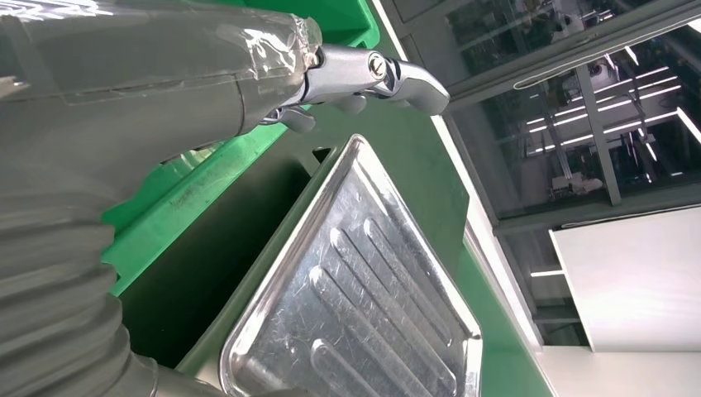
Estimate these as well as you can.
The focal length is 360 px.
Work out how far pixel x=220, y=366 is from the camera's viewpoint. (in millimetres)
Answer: around 175 millimetres
